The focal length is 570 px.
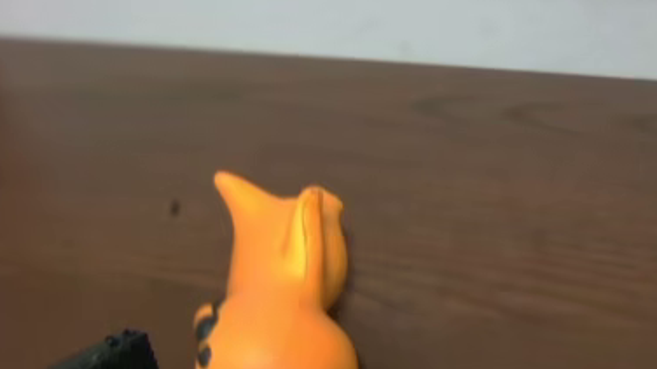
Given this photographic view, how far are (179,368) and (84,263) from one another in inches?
4.28

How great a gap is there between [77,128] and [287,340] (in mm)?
355

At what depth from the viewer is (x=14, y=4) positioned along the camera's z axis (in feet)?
2.175

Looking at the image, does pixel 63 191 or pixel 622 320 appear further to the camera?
pixel 63 191

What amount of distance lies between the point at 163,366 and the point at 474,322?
0.163 metres

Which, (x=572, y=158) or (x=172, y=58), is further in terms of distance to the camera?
(x=172, y=58)

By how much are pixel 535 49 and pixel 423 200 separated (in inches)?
10.09

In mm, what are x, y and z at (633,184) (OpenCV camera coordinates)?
(233, 1, 405)

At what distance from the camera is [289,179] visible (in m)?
0.434

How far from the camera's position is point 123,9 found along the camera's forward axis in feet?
2.091

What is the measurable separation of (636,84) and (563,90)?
0.267ft

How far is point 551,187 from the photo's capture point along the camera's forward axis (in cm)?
40.8

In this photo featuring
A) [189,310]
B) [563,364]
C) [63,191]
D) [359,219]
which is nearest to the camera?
[563,364]

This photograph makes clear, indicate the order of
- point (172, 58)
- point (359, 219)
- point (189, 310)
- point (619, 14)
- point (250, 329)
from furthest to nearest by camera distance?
1. point (172, 58)
2. point (619, 14)
3. point (359, 219)
4. point (189, 310)
5. point (250, 329)

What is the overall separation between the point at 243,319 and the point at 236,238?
0.066m

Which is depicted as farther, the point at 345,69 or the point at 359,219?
the point at 345,69

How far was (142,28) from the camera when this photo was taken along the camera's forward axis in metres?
0.647

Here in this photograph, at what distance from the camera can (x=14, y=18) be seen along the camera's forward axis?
0.674 meters

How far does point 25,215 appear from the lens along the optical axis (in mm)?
412

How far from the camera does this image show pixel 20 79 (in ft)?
1.951

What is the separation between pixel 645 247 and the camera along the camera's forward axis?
1.146 ft

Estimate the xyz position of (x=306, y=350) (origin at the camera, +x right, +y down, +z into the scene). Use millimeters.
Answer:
(-8, 67, 236)

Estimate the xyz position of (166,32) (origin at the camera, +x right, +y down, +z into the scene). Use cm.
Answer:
(-17.2, -16.6, 64.1)
